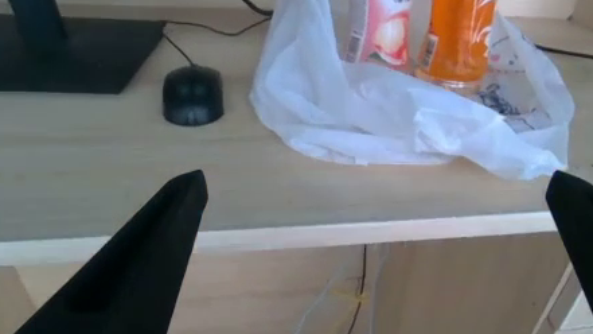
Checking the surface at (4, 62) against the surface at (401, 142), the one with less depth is the surface at (401, 142).
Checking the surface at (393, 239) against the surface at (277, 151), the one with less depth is the surface at (393, 239).
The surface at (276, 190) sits 32cm from the camera.
